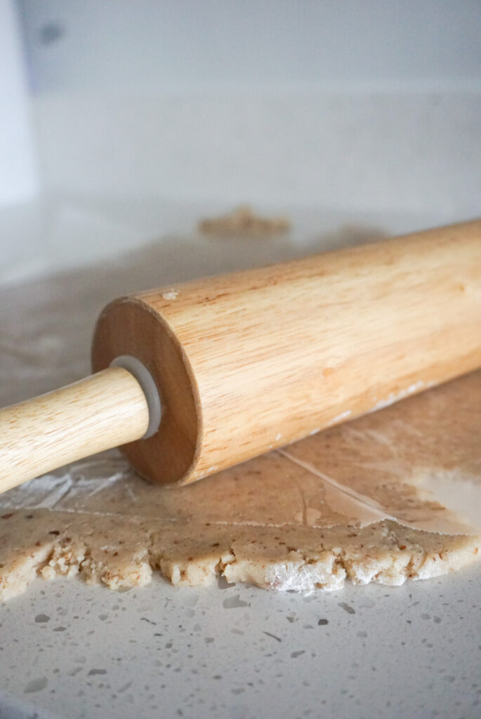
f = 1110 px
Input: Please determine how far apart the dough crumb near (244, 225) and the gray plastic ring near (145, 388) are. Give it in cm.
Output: approx. 37.8 cm
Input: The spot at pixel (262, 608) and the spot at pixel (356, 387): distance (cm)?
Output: approx. 9.2 cm
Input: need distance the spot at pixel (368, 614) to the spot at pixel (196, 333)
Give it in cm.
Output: approx. 10.7 cm
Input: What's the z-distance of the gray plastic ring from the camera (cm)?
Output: approx. 37.8 cm
